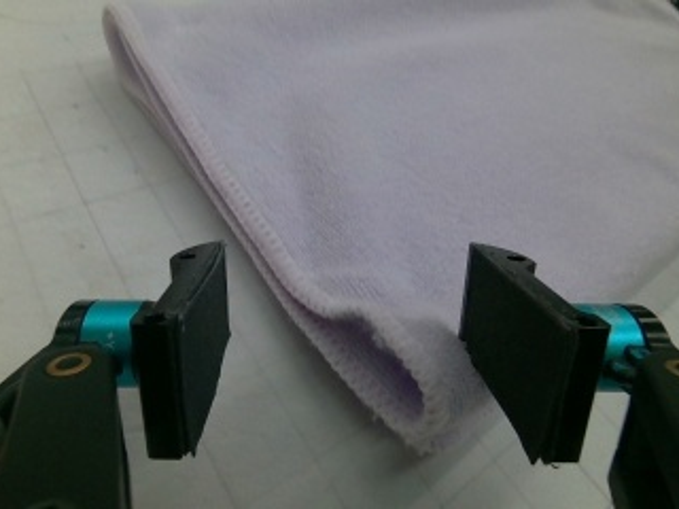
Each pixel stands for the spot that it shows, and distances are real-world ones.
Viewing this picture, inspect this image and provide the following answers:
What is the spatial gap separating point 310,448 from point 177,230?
72 mm

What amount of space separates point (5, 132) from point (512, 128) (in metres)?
0.19

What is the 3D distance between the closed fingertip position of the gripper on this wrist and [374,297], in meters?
0.009

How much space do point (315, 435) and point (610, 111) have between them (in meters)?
0.21

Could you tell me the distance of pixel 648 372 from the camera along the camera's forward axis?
69mm

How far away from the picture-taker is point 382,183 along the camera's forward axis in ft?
0.51

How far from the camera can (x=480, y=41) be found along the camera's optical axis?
0.23 m

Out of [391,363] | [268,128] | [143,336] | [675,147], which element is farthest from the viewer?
[675,147]

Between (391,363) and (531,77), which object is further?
(531,77)

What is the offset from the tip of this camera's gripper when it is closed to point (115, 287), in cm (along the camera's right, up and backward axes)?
(-5.9, -0.2, -0.3)

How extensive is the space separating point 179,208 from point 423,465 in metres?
0.10

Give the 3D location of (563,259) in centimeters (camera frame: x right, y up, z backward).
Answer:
(7.1, -0.2, -15.4)

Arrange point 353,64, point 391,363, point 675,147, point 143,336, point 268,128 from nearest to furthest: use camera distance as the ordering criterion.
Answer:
point 143,336, point 391,363, point 268,128, point 353,64, point 675,147

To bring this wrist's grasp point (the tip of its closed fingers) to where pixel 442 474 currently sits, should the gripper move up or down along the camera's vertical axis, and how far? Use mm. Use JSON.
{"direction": "down", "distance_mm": 46}

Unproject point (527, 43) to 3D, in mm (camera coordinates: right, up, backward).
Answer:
(96, 109, -244)

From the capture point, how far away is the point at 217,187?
0.13 m

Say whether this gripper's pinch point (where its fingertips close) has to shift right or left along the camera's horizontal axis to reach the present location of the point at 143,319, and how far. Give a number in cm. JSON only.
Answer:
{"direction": "left", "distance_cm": 2.8}

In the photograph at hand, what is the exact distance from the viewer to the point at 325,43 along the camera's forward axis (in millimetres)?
193

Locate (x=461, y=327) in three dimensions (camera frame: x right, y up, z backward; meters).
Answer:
(0.026, -0.016, -0.103)

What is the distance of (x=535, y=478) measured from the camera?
11.7 centimetres

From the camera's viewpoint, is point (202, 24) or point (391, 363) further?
point (202, 24)

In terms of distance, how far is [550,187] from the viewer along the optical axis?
0.18 metres

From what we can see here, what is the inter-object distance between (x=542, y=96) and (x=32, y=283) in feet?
0.71

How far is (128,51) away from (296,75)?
0.202ft

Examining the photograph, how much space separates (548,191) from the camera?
0.586ft

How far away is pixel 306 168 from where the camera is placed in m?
0.15

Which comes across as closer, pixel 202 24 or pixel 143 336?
pixel 143 336
